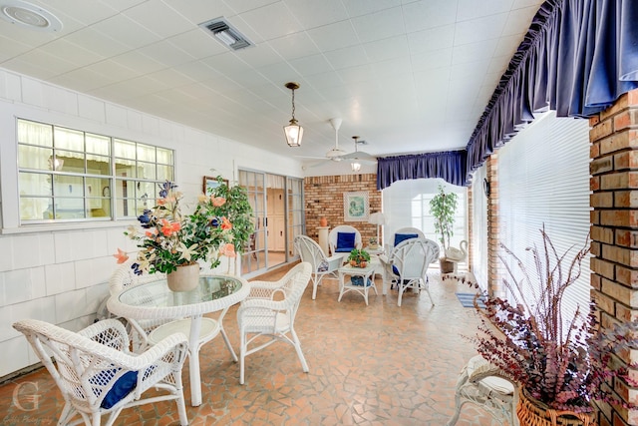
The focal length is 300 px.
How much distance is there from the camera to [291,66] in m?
2.42

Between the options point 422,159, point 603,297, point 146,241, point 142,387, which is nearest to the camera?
point 603,297

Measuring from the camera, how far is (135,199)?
3.48 meters

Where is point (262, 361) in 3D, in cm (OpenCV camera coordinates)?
(-49, 130, 260)

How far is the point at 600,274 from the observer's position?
4.21ft

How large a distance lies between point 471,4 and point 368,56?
0.76 metres

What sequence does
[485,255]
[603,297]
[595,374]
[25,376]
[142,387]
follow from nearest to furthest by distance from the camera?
1. [595,374]
2. [603,297]
3. [142,387]
4. [25,376]
5. [485,255]

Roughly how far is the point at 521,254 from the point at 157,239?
3391 millimetres

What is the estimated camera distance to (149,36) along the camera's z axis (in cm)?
197

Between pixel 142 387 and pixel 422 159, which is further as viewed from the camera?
pixel 422 159

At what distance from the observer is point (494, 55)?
2.29 m

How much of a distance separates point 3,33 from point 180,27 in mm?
1140

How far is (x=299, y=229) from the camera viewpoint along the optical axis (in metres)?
7.45

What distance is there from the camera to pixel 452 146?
18.7ft

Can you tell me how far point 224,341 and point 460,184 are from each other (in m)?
5.27

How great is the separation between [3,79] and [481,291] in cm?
371

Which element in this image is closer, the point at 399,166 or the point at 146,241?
the point at 146,241

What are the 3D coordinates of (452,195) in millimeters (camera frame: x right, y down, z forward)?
(2777, -374, 6223)

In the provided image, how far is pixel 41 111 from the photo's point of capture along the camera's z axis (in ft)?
8.62

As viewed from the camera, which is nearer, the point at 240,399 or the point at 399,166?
the point at 240,399

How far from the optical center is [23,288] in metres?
2.50

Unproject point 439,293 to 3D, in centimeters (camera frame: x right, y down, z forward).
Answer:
(181, 122, 450)

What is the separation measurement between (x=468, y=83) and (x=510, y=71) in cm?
41
